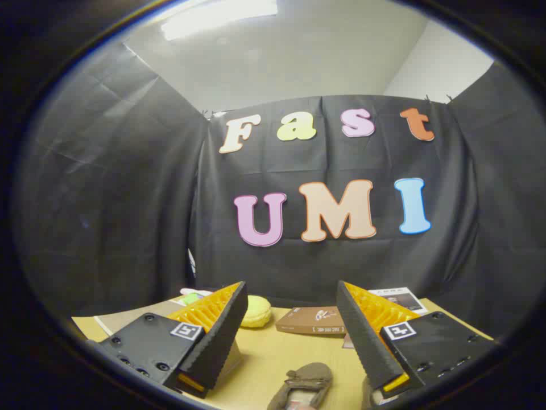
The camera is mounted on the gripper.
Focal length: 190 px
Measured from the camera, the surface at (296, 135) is 981 mm away.
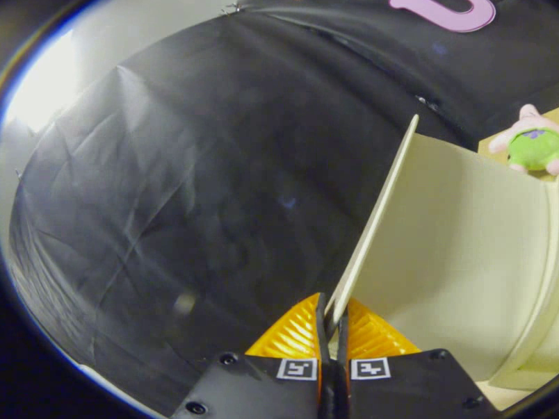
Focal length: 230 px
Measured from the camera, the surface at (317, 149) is 533 mm away.
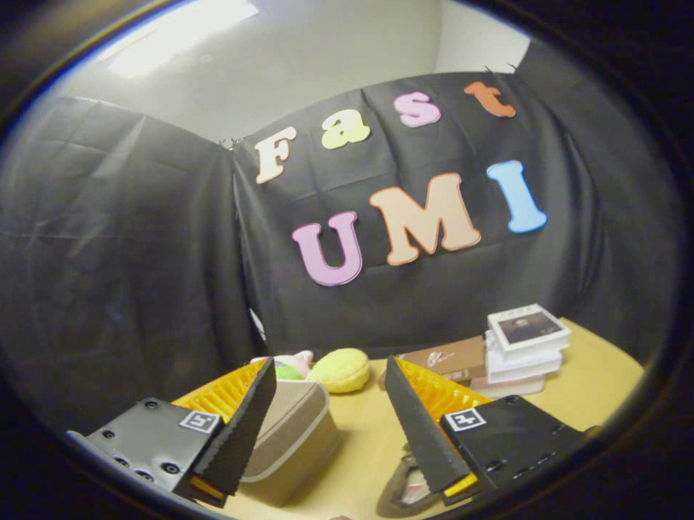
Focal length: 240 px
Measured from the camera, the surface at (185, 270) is 765 mm away.
